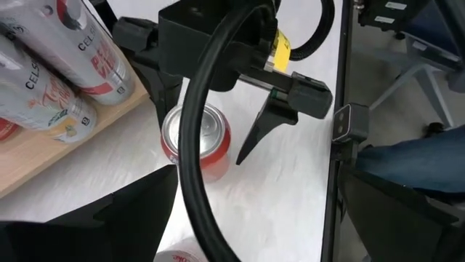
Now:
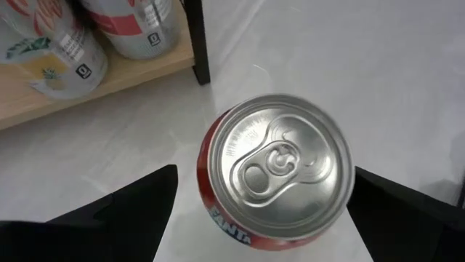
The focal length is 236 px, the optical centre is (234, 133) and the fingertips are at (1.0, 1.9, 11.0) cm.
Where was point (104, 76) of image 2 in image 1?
[96, 120]
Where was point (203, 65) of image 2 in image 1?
[152, 96]
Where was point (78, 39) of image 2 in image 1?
[79, 104]
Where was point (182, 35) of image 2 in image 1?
[136, 80]
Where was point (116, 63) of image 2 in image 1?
[101, 110]
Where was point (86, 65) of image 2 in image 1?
[86, 117]
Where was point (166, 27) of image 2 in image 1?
[125, 80]
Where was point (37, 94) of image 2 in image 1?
[59, 142]
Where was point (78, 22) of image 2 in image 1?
[76, 95]
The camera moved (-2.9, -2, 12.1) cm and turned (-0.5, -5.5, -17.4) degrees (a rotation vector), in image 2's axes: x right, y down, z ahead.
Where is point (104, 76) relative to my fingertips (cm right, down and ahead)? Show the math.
Match in image 1: (96, 120)
Lens distortion: small
With the camera's turn undone = (96, 120) rotated by (0.5, 5.5, 17.4) degrees = (134, 83)
Disparity in x = 134 − 104 = 30 px
Pixels from centre = 134 − 234 = -100 px
Depth = (focal length × move right − pixels from centre × move ahead) / disparity = (236 × (-2.9) − (-100) × 12.1) / 30 = (-684.4 − (-1210)) / 30 = 525.6 / 30 = 17.5 cm
Right of the camera ≈ -9.8 cm
Down from the camera ≈ -4.2 cm
From the fingertips = (right, down, depth) − fingertips = (-9.8, -4.2, 17.5) − (1.0, 1.9, 11.0) = (-10.8, -6.1, 6.5) cm
Between the fingers? no
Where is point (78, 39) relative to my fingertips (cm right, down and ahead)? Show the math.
Match in image 1: (79, 104)
Lens distortion: small
With the camera's turn undone = (79, 104) rotated by (0.5, 5.5, 17.4) degrees = (124, 64)
Disparity in x = 124 − 78 = 46 px
Pixels from centre = 124 − 234 = -110 px
Depth = (focal length × move right − pixels from centre × move ahead) / disparity = (236 × (-2.9) − (-110) × 12.1) / 46 = (-684.4 − (-1331)) / 46 = 646.6 / 46 = 14.1 cm
Right of the camera = (x − centre x) × depth / focal length = (78 − 234) × 14.1 / 236 = -9.3 cm
Down from the camera = (y − centre y) × depth / focal length = (39 − 133) × 14.1 / 236 = -5.6 cm
From the fingertips = (right, down, depth) − fingertips = (-9.3, -5.6, 14.1) − (1.0, 1.9, 11.0) = (-10.3, -7.5, 3.1) cm
Between the fingers? no
